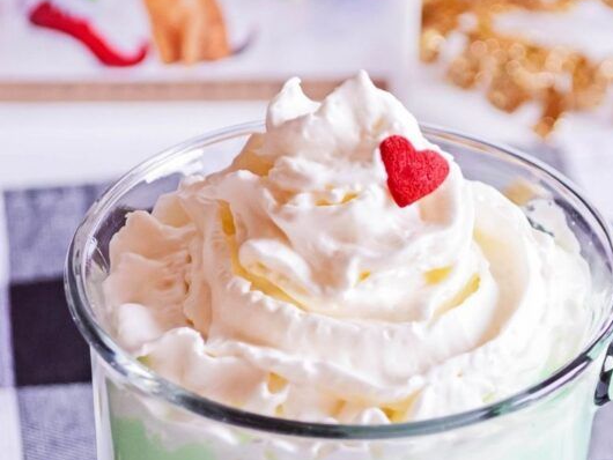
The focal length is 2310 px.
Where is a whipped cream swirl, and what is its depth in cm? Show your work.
Pixel: (345, 276)
Opposite edges: (110, 256), (590, 297)
Span in the image = √((590 − 110)² + (297 − 256)²) = 482 px
True span ≈ 7.8 cm
Distance = focal length × true span / span in the image = 2310 × 7.8 / 482 = 37.4 cm
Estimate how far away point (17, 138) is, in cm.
60.1
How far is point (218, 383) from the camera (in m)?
0.362
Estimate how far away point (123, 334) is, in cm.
37.0
